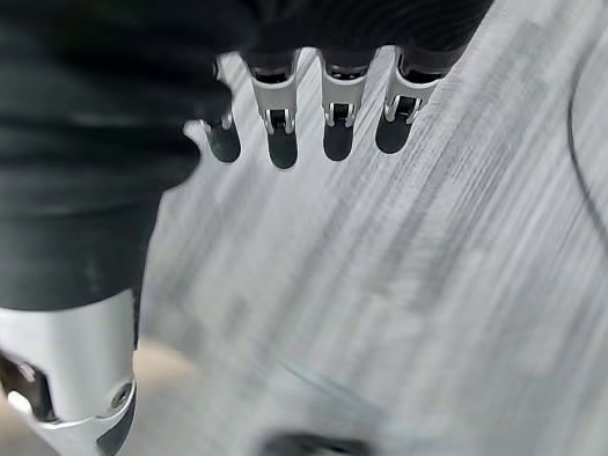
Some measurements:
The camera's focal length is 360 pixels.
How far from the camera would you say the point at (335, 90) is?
That's 15.6 cm.
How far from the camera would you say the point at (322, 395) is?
That's 54.0 cm.
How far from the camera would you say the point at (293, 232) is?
That's 60.6 cm.
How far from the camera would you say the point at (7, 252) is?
That's 4.4 cm.
